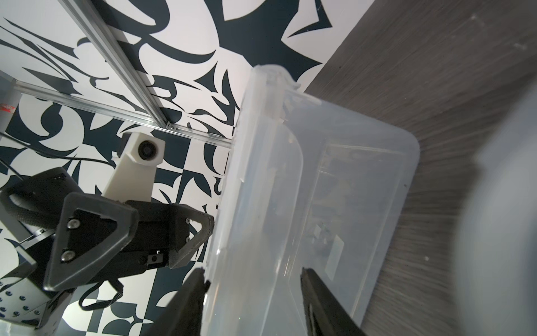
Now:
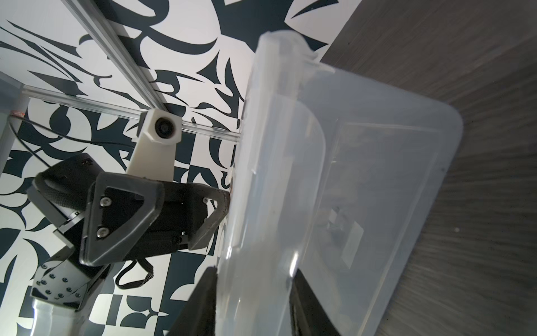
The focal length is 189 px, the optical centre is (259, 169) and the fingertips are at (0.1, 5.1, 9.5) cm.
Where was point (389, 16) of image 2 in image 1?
[374, 48]
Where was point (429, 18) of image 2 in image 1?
[407, 58]
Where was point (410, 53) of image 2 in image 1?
[391, 86]
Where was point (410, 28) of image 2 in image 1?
[392, 63]
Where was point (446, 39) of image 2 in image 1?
[420, 79]
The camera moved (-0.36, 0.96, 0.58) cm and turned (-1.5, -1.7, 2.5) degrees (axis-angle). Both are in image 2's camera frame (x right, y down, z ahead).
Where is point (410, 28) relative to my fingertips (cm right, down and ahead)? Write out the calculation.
Match in image 1: (392, 63)
Lens distortion: small, but non-square pixels can throw off triangulation
Depth by eye ≈ 13.9 cm
Right of the camera ≈ 11.2 cm
Down from the camera ≈ -9.7 cm
From the fingertips = (right, down, depth) - fingertips = (11.2, -9.7, 13.9) - (0.1, 5.1, 9.5) = (11.1, -14.8, 4.4) cm
If I closed now, would that point be between the fingertips? no
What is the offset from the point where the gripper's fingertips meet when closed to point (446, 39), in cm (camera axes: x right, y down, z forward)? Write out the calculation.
Match in image 1: (420, 79)
Lens distortion: small, but non-square pixels can throw off triangulation
Depth by eye ≈ 11.1 cm
Right of the camera ≈ 11.1 cm
Down from the camera ≈ -7.1 cm
From the fingertips = (right, down, depth) - fingertips = (11.1, -7.1, 11.1) - (0.1, 5.1, 9.5) = (11.0, -12.2, 1.6) cm
If I closed now, would that point be between the fingertips? no
